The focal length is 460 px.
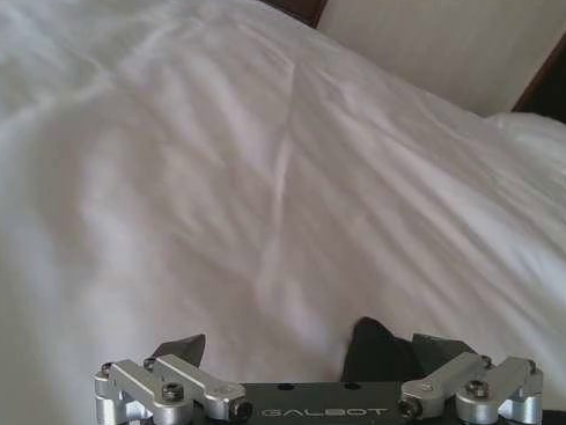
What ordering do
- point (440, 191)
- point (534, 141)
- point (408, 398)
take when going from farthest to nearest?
1. point (534, 141)
2. point (440, 191)
3. point (408, 398)

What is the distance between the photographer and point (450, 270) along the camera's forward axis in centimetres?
42.4

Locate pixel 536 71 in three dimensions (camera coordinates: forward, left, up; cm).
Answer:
(318.5, -175.3, 97.5)

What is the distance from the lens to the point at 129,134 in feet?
1.292

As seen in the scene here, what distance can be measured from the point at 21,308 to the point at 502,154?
0.900 metres

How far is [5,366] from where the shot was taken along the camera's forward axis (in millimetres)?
191

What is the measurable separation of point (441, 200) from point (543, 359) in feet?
0.801

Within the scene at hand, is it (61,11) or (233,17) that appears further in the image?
(233,17)

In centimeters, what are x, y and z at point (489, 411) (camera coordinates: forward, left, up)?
(12.1, -5.7, -5.5)

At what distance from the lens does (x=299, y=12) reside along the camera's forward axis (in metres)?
2.596

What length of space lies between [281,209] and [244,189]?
0.036 m

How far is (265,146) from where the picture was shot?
47.8 centimetres

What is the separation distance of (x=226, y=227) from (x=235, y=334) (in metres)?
0.096

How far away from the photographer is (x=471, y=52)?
3.136 metres

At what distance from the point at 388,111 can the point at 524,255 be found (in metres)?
0.352

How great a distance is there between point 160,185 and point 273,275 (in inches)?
4.37

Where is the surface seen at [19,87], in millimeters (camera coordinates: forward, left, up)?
(382, 217, 103)

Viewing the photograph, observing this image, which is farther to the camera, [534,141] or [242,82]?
[534,141]

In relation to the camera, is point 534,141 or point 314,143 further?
point 534,141

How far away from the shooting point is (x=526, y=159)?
101.0 cm

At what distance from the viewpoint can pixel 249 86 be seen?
0.609 m

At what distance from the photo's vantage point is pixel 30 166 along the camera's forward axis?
0.987 ft

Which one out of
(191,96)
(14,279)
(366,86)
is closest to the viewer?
(14,279)
